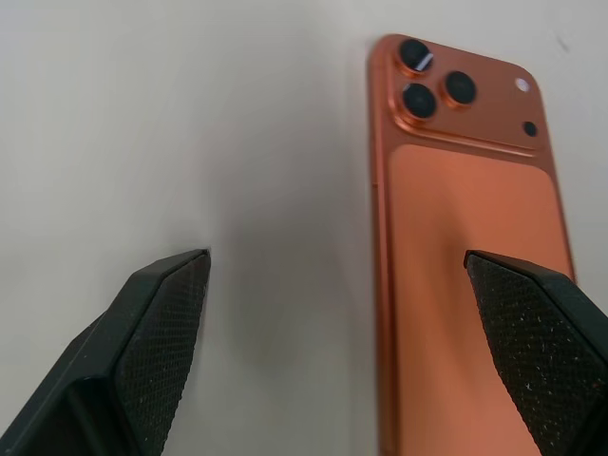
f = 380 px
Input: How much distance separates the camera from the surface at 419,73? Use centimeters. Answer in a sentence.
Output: The camera sees the surface at 419,73 at a depth of 12.7 cm.
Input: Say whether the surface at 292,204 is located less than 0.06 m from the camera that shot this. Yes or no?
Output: no
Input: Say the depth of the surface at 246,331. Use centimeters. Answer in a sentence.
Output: The surface at 246,331 has a depth from the camera of 10.1 cm.
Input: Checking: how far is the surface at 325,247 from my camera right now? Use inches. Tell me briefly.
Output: The surface at 325,247 sits 4.5 in from the camera.
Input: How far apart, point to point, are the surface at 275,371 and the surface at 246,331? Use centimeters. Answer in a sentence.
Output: The vector from the surface at 275,371 to the surface at 246,331 has a length of 1.4 cm.
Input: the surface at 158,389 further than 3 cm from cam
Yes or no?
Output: yes
